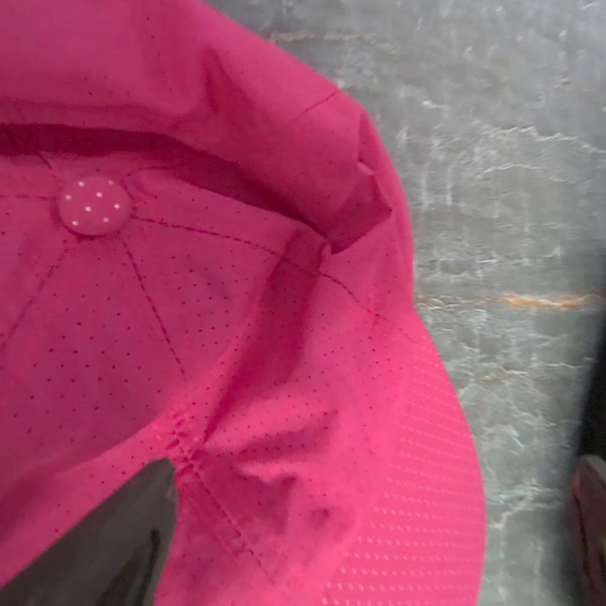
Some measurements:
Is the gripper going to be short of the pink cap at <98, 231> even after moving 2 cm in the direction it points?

Yes.

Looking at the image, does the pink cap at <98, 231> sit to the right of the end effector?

No.

